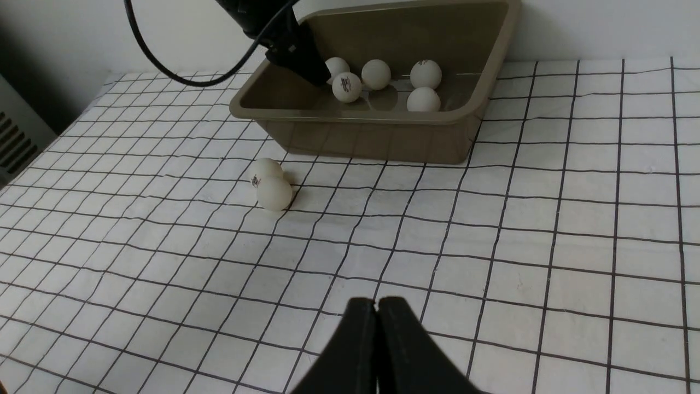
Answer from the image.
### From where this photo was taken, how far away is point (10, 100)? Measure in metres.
Somewhere near 1.062 m.

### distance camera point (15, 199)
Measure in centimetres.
82.8 cm.

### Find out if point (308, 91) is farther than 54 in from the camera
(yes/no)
no

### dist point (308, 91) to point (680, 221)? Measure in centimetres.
Close to 49.8 cm.

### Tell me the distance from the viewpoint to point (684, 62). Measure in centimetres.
That's 55.1 cm.

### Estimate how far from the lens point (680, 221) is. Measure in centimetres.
Depth: 42.0 cm.

